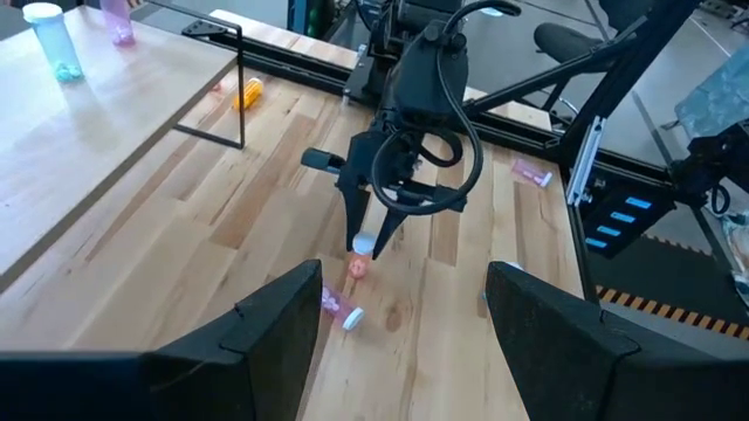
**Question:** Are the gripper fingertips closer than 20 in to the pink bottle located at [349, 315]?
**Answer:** Yep

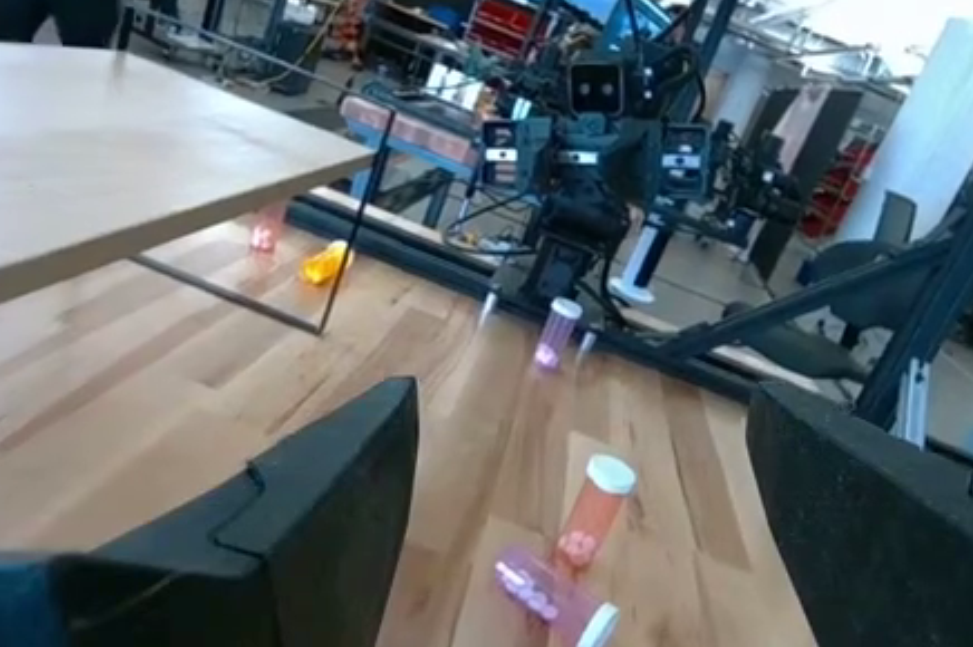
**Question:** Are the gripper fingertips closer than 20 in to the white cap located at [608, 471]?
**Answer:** Yep

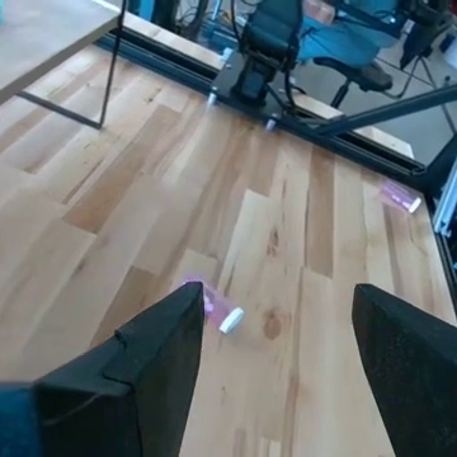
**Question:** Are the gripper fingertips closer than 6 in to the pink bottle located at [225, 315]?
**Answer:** Nope

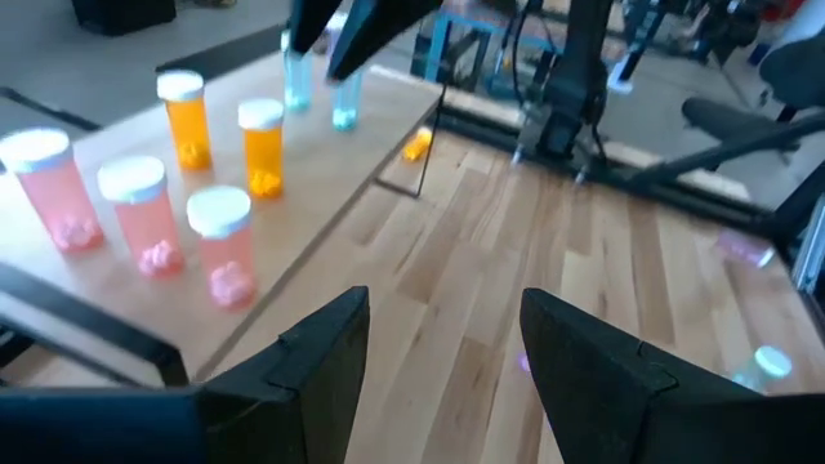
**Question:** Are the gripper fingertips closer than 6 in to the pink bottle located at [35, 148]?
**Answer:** Nope

